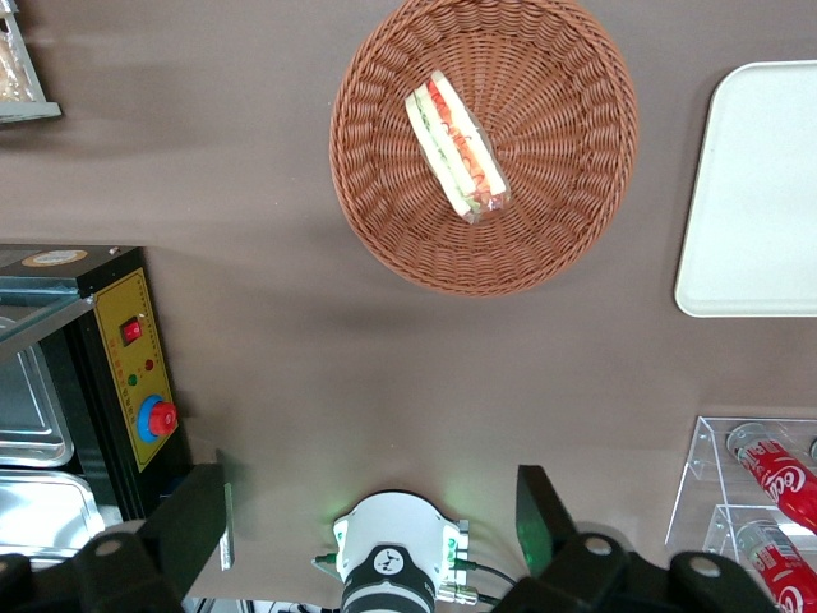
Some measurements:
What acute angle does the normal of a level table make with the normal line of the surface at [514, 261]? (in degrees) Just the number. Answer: 53
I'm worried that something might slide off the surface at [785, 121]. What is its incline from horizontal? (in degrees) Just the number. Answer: 1
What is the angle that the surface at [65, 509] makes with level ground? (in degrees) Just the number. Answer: 1
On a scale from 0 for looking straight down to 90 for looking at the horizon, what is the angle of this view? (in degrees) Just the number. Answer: 23
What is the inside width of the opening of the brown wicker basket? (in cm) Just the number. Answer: 27.5
